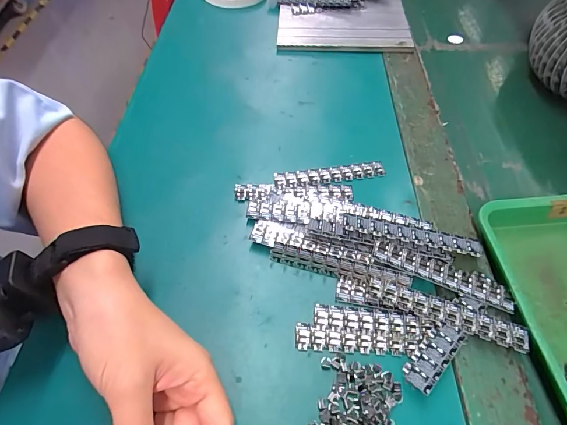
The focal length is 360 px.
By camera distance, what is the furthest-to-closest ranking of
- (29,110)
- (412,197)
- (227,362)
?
(412,197), (29,110), (227,362)

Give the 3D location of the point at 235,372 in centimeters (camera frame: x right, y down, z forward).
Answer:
(-3.3, 11.0, 24.8)

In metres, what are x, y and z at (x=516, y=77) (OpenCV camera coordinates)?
(0.292, -0.170, 0.454)

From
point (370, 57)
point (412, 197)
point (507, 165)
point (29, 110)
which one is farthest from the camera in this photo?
point (370, 57)

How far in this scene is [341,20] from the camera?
51.3cm

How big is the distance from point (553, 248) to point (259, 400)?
271 millimetres

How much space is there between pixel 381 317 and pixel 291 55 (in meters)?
0.358

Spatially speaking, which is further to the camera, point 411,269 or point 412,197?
point 412,197

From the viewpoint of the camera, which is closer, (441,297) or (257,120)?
(441,297)

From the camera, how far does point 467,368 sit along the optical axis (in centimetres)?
24.8

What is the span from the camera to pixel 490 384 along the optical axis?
242 millimetres

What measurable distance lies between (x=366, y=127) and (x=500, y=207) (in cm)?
15.3

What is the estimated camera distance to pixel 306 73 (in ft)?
1.485

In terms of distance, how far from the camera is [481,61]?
1.610 ft

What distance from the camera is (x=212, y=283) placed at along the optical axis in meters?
0.285

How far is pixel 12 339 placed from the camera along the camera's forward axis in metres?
0.211

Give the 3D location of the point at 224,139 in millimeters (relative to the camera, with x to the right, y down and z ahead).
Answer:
(-64, -79, 390)

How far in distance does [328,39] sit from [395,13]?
121mm

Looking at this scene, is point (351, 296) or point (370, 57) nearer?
point (351, 296)

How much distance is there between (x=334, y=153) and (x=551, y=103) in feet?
0.939

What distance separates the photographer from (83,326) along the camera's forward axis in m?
0.198

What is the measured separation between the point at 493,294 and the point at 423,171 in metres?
0.133

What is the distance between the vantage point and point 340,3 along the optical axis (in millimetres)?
522
